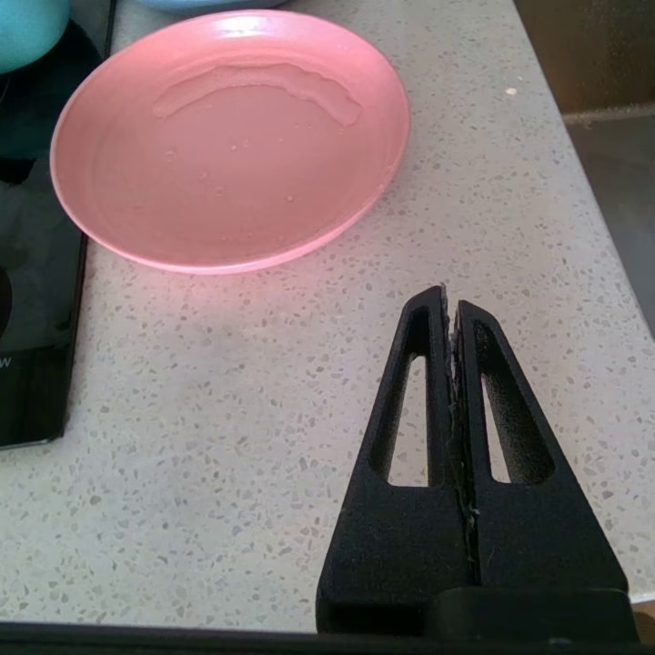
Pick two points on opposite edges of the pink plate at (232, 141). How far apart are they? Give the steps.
Actual size ≈ 19.9 cm
Opposite edges: (51, 164), (409, 120)
Apparent size = √((409 − 51)² + (164 − 120)²) = 361 px
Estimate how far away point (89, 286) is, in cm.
31.9
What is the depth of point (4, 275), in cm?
32.3
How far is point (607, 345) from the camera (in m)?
0.292
